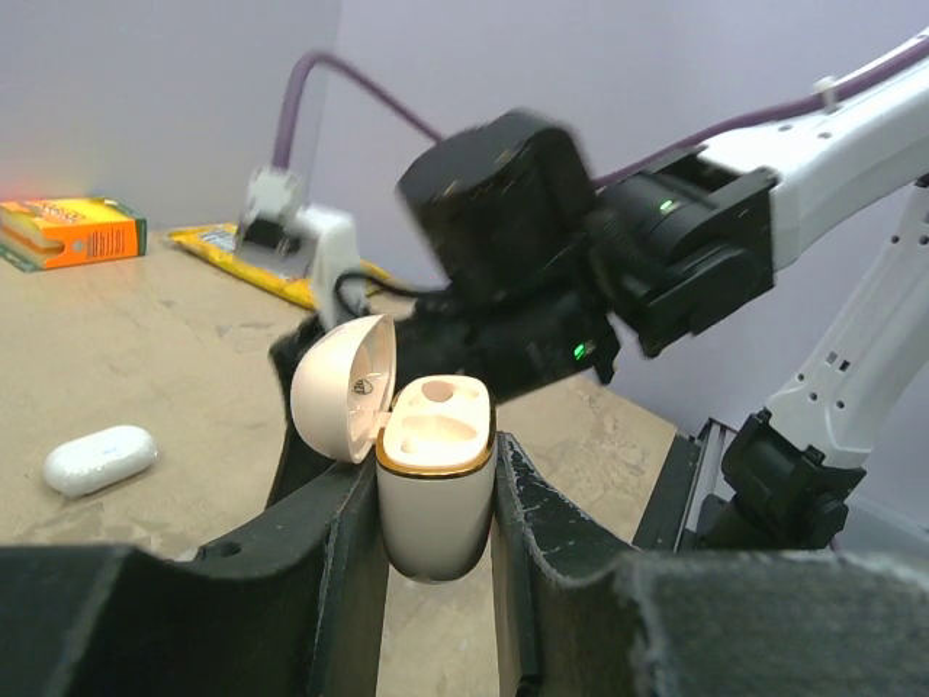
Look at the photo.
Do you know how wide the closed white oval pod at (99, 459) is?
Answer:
~3.7 centimeters
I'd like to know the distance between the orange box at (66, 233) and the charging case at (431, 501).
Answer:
~65.4 centimeters
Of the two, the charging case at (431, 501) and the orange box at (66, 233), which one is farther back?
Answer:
the orange box
